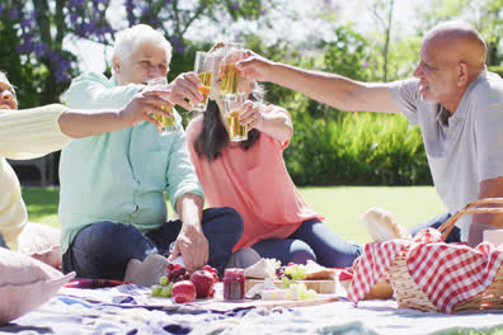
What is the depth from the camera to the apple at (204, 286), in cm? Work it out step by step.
Edges: (202, 269), (202, 299)
Real size across the line of sight ~ 13.8 cm
Size in pixels = 299 - 269 = 30 px
Focal length ~ 730 px
Distance from the camera = focal length * real size / size in pixels = 730 * 13.8 / 30 = 335.8 cm
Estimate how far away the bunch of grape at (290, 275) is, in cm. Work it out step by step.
Edges: (279, 280), (307, 267)
Real size across the line of sight ~ 15.0 cm
Size in pixels = sqrt((307 - 279)**2 + (280 - 267)**2) = 31 px
Distance from the camera = focal length * real size / size in pixels = 730 * 15.0 / 31 = 353.2 cm
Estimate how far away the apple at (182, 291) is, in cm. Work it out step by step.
Edges: (171, 291), (196, 292)
Real size across the line of sight ~ 11.4 cm
Size in pixels = sqrt((196 - 171)**2 + (292 - 291)**2) = 25 px
Distance from the camera = focal length * real size / size in pixels = 730 * 11.4 / 25 = 332.9 cm
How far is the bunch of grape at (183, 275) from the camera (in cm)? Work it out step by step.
Edges: (151, 287), (214, 289)
Real size across the line of sight ~ 30.2 cm
Size in pixels = sqrt((214 - 151)**2 + (289 - 287)**2) = 63 px
Distance from the camera = focal length * real size / size in pixels = 730 * 30.2 / 63 = 349.9 cm
